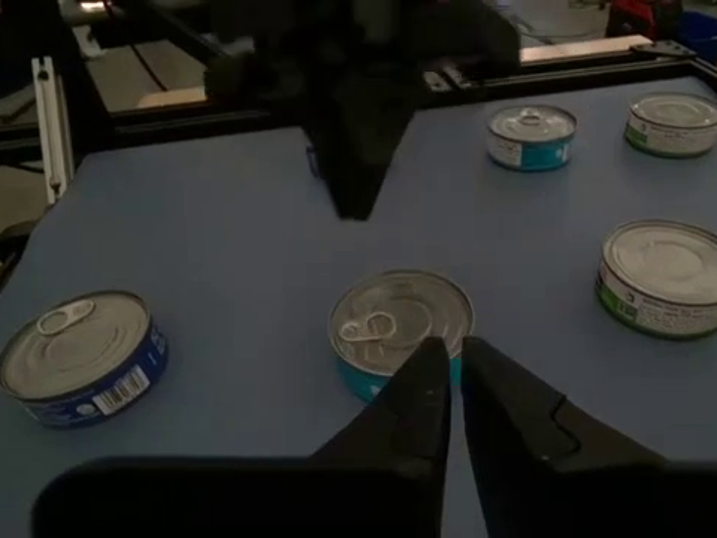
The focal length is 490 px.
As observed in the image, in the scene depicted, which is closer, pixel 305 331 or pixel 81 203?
pixel 305 331

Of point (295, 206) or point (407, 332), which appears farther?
point (295, 206)

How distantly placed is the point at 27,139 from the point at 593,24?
3.94 m

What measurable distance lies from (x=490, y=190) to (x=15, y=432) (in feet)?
1.26

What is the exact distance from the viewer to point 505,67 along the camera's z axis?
22.8 cm

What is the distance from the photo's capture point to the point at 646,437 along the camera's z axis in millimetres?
235

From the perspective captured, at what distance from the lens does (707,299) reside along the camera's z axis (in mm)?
261

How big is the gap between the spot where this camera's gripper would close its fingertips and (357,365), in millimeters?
159

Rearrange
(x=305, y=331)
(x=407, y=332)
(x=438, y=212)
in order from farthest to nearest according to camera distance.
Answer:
(x=438, y=212) > (x=305, y=331) > (x=407, y=332)

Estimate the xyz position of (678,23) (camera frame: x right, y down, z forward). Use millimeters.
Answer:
(1837, -1414, 2616)

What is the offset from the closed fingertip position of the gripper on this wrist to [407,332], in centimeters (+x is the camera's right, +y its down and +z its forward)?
(0.7, 1.6, 16.5)

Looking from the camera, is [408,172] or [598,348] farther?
[408,172]

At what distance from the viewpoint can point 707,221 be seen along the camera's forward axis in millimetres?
362

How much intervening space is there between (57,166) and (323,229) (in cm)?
30.8

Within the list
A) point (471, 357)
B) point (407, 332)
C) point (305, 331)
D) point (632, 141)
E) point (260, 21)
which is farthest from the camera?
point (632, 141)

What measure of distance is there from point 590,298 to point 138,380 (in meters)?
0.29

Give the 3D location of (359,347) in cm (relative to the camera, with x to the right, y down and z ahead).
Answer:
(0.1, 4.4, 27.0)

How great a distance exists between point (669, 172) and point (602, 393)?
275mm

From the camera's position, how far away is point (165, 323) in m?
0.35

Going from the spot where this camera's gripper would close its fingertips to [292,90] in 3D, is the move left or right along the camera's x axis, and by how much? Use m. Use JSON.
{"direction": "left", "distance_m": 0.058}

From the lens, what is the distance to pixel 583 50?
2.178 feet

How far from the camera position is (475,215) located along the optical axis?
1.336 feet

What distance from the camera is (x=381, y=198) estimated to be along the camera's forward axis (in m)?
0.45

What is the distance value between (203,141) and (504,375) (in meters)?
0.58

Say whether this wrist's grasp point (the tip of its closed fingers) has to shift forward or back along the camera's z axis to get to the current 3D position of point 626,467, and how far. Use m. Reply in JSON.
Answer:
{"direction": "back", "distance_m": 0.070}

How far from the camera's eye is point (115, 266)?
415 mm

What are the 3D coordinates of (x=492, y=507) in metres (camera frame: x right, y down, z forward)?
(0.021, 0.038, 0.075)
